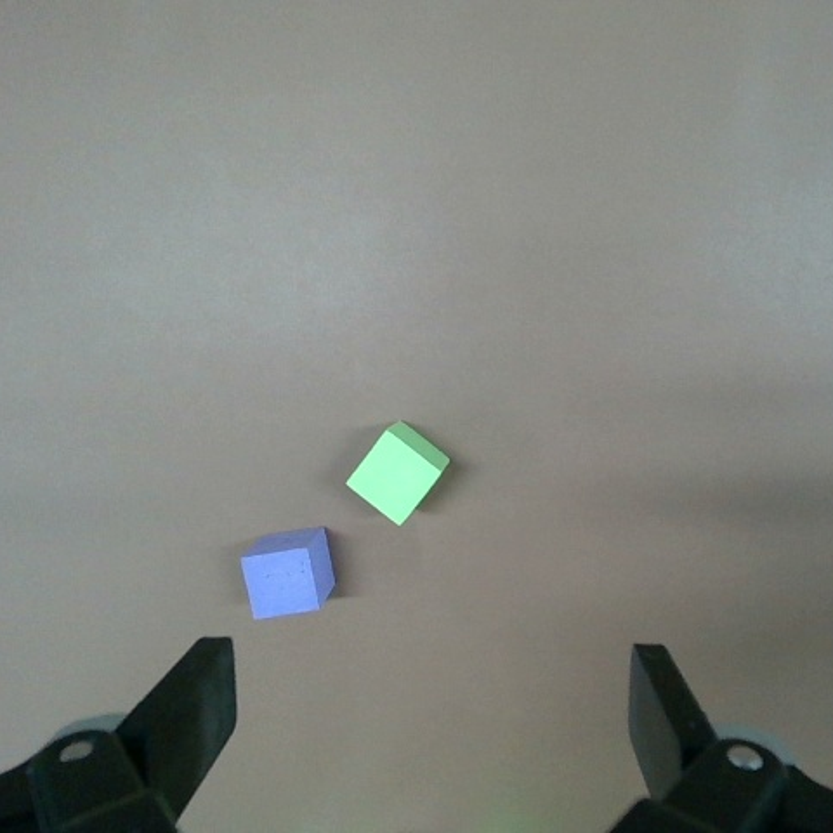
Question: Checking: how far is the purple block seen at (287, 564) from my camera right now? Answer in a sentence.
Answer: Along the camera's viewing axis, the purple block seen at (287, 564) is 59.3 cm out.

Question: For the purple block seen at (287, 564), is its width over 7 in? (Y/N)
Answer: N

